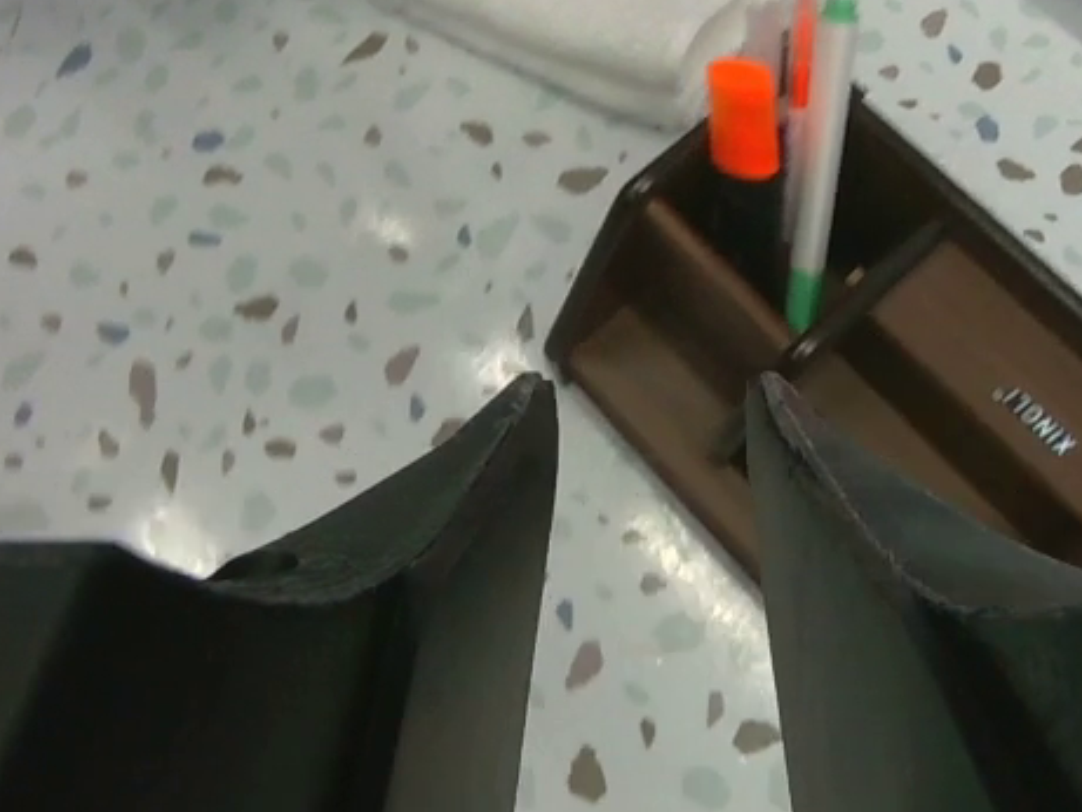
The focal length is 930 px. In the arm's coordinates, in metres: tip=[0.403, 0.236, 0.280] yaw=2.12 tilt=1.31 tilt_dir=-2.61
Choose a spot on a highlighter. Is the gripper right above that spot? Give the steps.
Highlighter: at (745, 102)
Spot straight below the gripper: (635, 586)
Gap right in the image ~ 0.032 m
Gap up in the image ~ 0.123 m
Image right, in the arm's axes = (cos(yaw), sin(yaw)) = (cos(2.12), sin(2.12)) = (-0.522, 0.853)
Image up, in the arm's axes = (-sin(yaw), cos(yaw)) = (-0.853, -0.522)
Move = gap right * image right + gap up * image up = 0.032 * (-0.522, 0.853) + 0.123 * (-0.853, -0.522) = (-0.122, -0.037) m
New position = tip + move = (0.403, 0.236) + (-0.122, -0.037) = (0.281, 0.199) m
Length of the move = sqrt((-0.122)**2 + (-0.037)**2) = 0.127 m
Lined up (within 0.02 m)? 0.127 >= 0.02, so no
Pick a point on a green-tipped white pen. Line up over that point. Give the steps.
Green-tipped white pen: at (839, 15)
Spot straight below the gripper: (635, 586)
Gap right in the image ~ 0.061 m
Gap up in the image ~ 0.147 m
Image right, in the arm's axes = (cos(yaw), sin(yaw)) = (cos(2.12), sin(2.12)) = (-0.522, 0.853)
Image up, in the arm's axes = (-sin(yaw), cos(yaw)) = (-0.853, -0.522)
Move = gap right * image right + gap up * image up = 0.061 * (-0.522, 0.853) + 0.147 * (-0.853, -0.522) = (-0.157, -0.025) m
New position = tip + move = (0.403, 0.236) + (-0.157, -0.025) = (0.246, 0.211) m
Length of the move = sqrt((-0.157)**2 + (-0.025)**2) = 0.159 m
Already lined up (within 0.02 m)? 0.159 >= 0.02, so no
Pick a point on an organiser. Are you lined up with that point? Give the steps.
Organiser: at (954, 355)
Spot straight below the gripper: (635, 586)
Gap right in the image ~ 0.099 m
Gap up in the image ~ 0.055 m
Image right, in the arm's axes = (cos(yaw), sin(yaw)) = (cos(2.12), sin(2.12)) = (-0.522, 0.853)
Image up, in the arm's axes = (-sin(yaw), cos(yaw)) = (-0.853, -0.522)
Move = gap right * image right + gap up * image up = 0.099 * (-0.522, 0.853) + 0.055 * (-0.853, -0.522) = (-0.099, 0.056) m
New position = tip + move = (0.403, 0.236) + (-0.099, 0.056) = (0.304, 0.292) m
Length of the move = sqrt((-0.099)**2 + 0.056**2) = 0.114 m
Lined up (within 0.02 m)? 0.114 >= 0.02, so no
